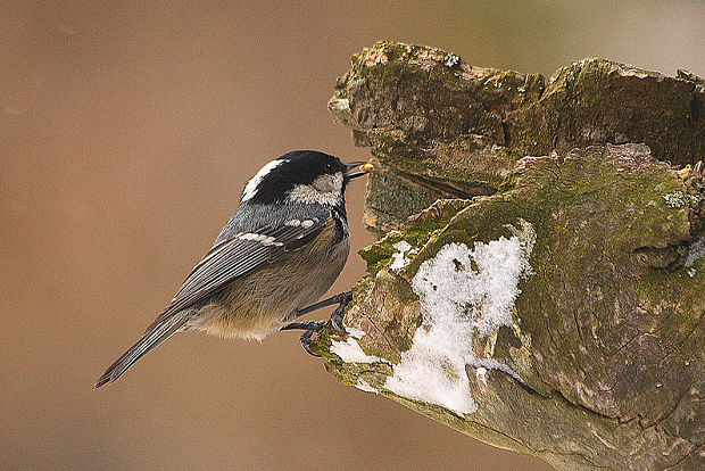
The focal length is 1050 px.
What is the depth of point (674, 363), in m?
0.226
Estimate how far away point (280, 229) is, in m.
0.317
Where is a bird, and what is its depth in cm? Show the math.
Location: (266, 259)
Edge pixels: (96, 387), (362, 162)
Size in pixels = √((362 - 96)² + (387 - 162)²) = 348 px
Actual size ≈ 10.5 cm
Distance = focal length × actual size / size in pixels = 1050 × 10.5 / 348 = 31.7 cm
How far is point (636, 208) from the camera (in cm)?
23.0
